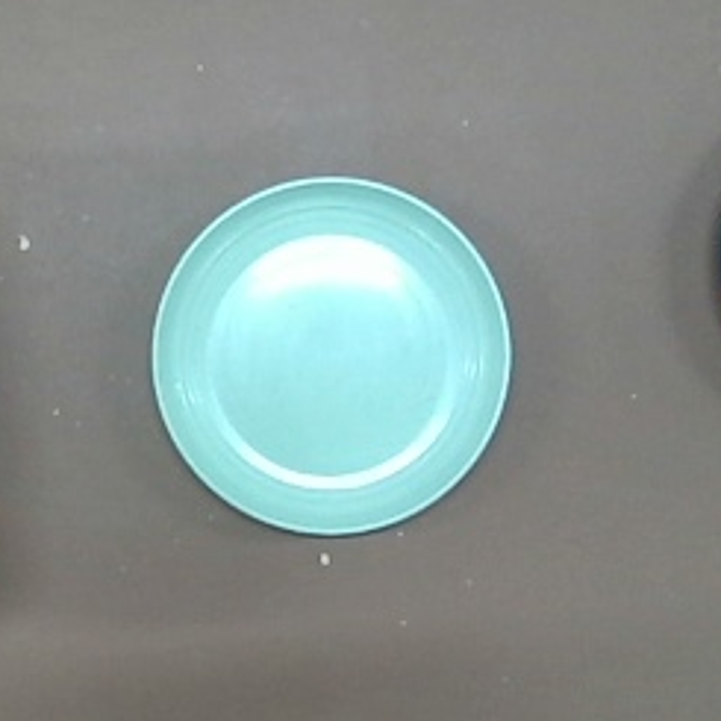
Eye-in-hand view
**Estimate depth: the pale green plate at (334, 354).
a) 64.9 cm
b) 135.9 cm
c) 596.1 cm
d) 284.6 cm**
a

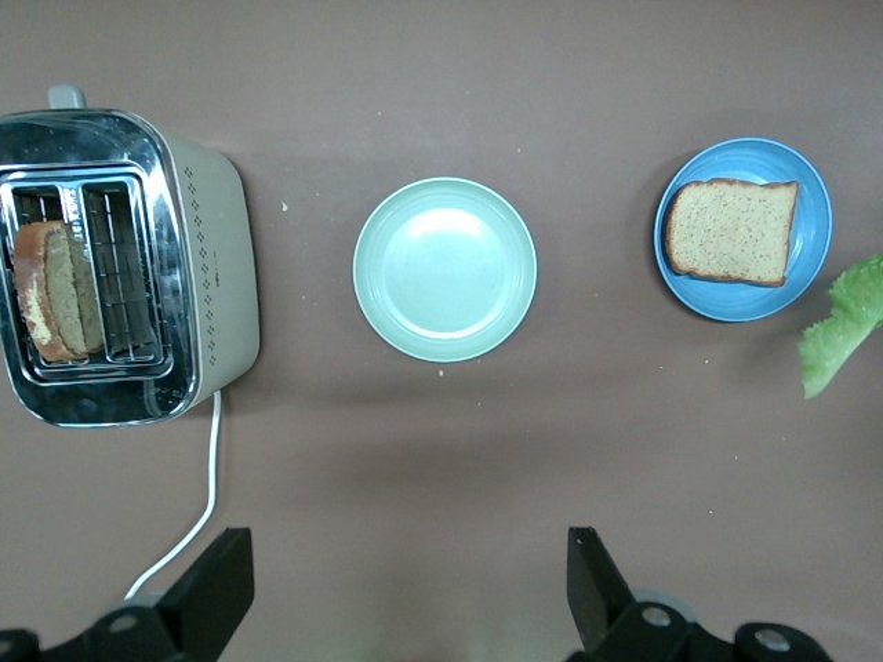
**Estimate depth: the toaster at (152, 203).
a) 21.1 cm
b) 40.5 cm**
b

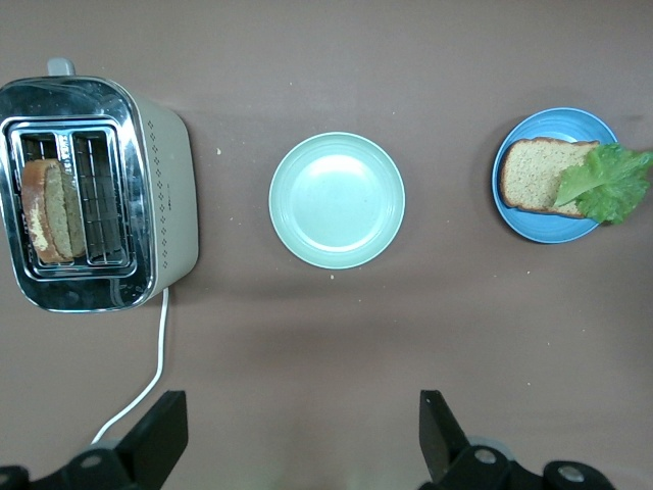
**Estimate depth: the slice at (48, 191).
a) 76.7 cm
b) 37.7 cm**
b

